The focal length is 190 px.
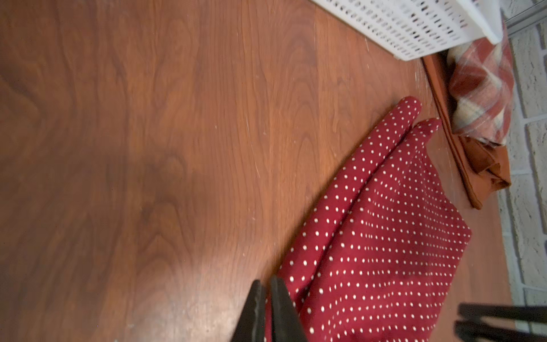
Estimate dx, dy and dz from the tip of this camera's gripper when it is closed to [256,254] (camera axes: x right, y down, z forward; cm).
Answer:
(-1.2, 1.6, 7.6)

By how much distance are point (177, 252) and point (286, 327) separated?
110 mm

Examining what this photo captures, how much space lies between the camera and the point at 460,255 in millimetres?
339

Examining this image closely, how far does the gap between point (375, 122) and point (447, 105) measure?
23.0cm

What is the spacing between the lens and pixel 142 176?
0.456ft

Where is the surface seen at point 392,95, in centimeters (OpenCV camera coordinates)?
(19.3, -11.7, 30.1)

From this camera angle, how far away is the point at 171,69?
15.7 centimetres

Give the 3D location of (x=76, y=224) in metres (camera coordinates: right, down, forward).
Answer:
(-0.122, 0.029, 0.120)

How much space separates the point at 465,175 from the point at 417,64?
224 mm

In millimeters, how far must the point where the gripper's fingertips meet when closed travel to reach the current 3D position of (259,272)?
81

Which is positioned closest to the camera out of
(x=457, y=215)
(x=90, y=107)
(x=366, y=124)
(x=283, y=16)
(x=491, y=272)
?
(x=90, y=107)

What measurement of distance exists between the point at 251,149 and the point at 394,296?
242mm

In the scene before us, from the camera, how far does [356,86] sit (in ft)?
0.86

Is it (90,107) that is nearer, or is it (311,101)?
(90,107)

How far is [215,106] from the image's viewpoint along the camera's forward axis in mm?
170

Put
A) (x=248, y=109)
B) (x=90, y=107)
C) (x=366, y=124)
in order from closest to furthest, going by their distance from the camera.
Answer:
(x=90, y=107) < (x=248, y=109) < (x=366, y=124)

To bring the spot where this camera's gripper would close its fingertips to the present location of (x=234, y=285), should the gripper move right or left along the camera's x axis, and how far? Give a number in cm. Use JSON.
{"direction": "left", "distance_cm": 2.9}

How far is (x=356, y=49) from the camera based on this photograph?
0.896 feet

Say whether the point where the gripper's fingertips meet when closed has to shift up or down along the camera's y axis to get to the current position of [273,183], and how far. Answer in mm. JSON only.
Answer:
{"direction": "up", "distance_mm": 42}

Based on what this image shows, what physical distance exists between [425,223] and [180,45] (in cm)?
38.3

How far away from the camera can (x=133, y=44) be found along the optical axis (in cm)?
14.6

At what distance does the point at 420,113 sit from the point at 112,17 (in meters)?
0.43

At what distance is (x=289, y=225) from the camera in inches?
7.45

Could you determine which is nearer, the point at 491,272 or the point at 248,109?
the point at 248,109

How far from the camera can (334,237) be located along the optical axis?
197mm

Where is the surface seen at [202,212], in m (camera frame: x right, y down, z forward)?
(-0.054, 0.029, 0.154)

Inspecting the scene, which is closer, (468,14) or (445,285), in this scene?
(468,14)
